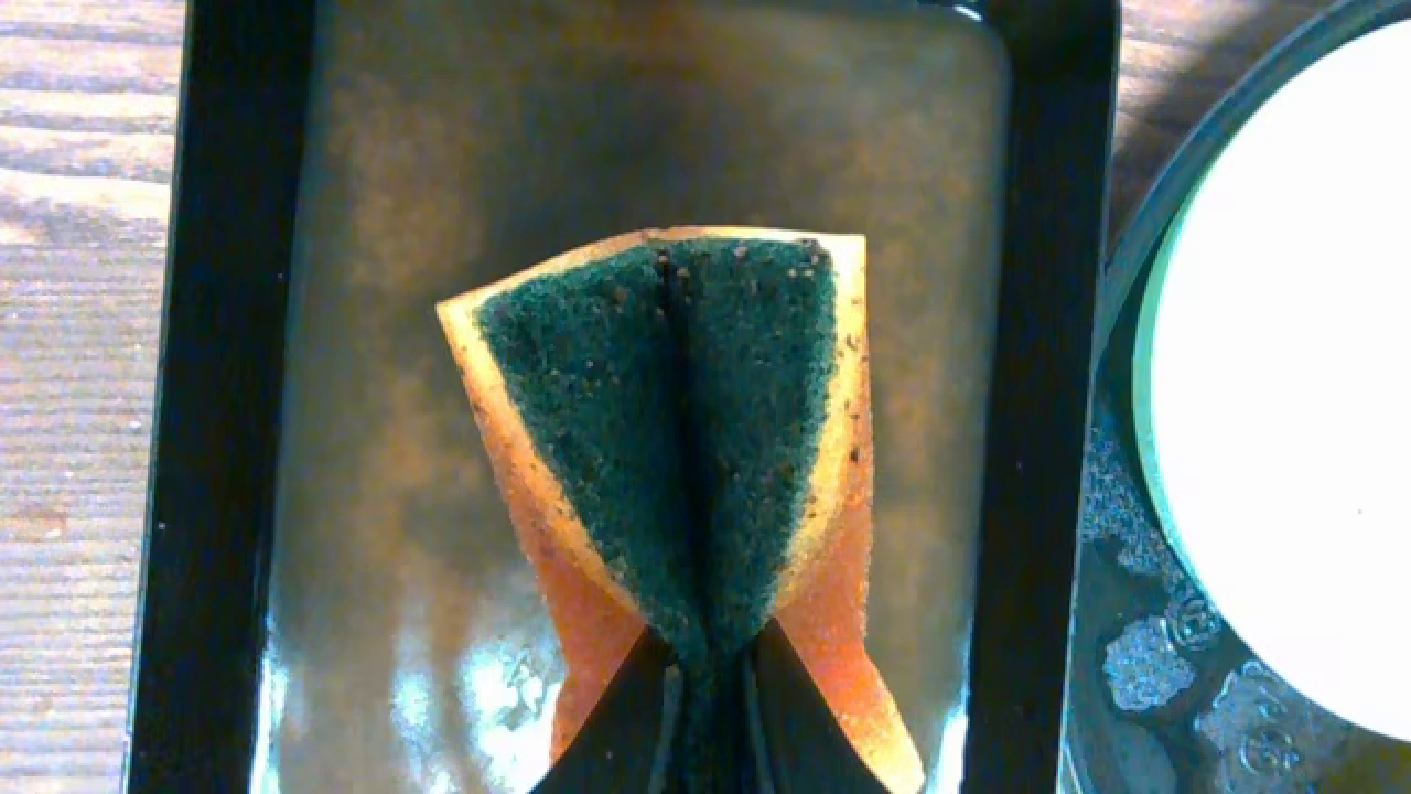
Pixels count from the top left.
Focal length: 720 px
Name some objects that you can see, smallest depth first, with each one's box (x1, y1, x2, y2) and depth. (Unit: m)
1. black tray: [126, 0, 1120, 792]; 0.148 m
2. white plate: [1133, 22, 1411, 741]; 0.192 m
3. black tray: [1063, 0, 1411, 794]; 0.193 m

